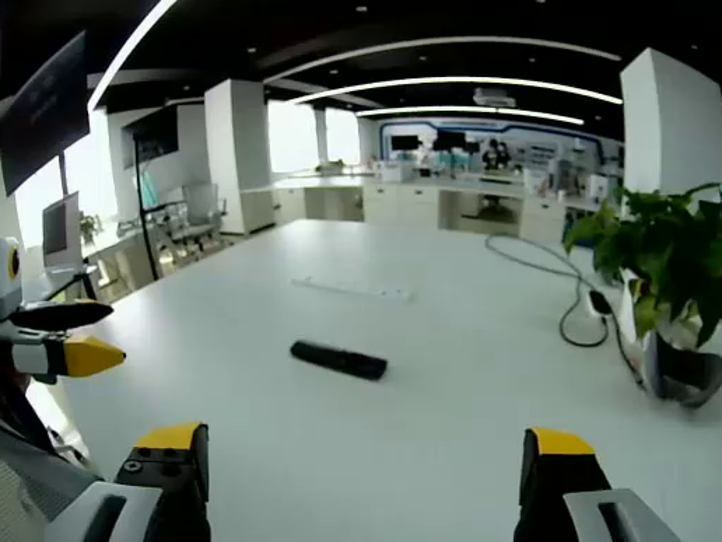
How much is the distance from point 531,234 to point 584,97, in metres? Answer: I get 3.810 m.
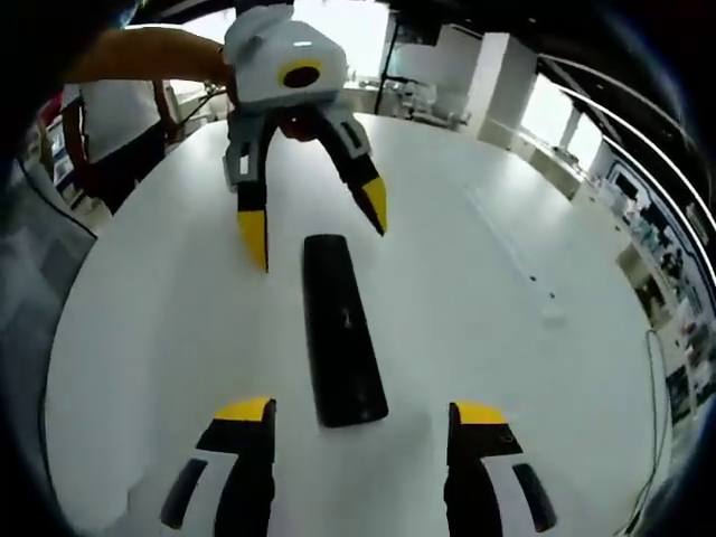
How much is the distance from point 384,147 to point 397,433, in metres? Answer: I get 0.461 m.
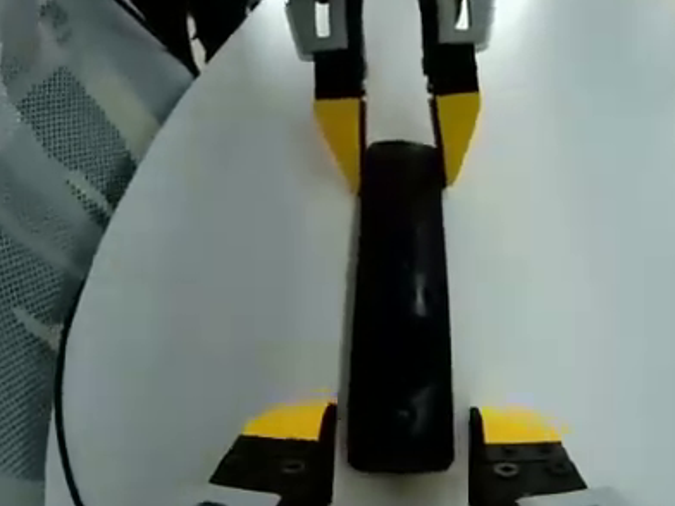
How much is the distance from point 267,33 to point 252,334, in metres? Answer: I get 0.276 m.
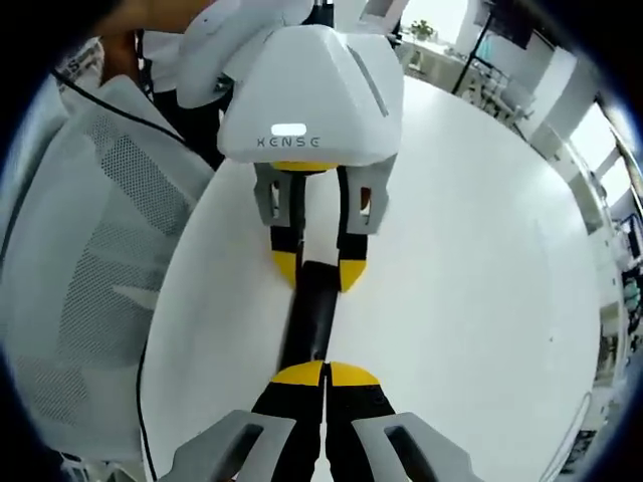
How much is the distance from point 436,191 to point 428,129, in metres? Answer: I get 0.172 m.
